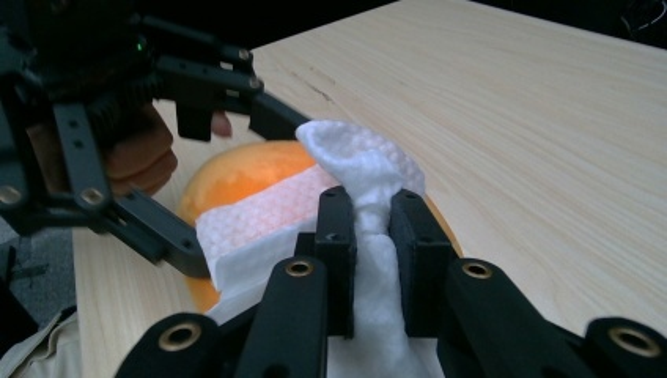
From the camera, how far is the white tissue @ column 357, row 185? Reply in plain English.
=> Along the camera's viewing axis, the white tissue @ column 357, row 185 is 105 millimetres out.
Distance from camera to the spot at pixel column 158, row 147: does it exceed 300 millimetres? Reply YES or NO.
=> NO
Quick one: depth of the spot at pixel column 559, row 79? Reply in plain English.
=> The photo places the spot at pixel column 559, row 79 at a depth of 358 millimetres.
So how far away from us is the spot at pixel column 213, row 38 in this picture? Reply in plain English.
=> From where the picture was taken, the spot at pixel column 213, row 38 is about 185 millimetres away.
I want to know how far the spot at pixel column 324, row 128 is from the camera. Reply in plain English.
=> The distance between the lens and the spot at pixel column 324, row 128 is 124 millimetres.
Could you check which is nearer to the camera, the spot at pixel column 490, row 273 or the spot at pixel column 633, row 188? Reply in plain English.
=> Comparing how far the spot at pixel column 490, row 273 and the spot at pixel column 633, row 188 are from the camera, the nearer is the spot at pixel column 490, row 273.
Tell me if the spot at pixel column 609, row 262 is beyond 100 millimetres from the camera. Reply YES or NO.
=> YES
